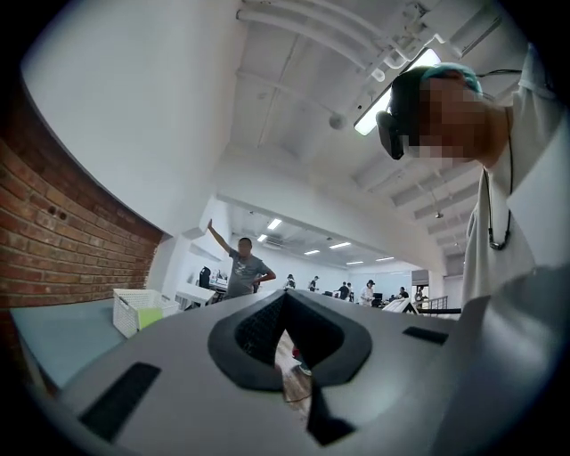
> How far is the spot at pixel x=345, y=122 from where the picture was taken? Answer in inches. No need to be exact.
47
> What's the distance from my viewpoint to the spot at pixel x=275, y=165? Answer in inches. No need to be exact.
83
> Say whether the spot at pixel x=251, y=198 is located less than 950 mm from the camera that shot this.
nope
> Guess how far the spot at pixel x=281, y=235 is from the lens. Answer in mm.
5554
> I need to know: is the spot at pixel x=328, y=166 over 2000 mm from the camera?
yep
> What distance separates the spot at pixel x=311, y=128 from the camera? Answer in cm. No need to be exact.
173
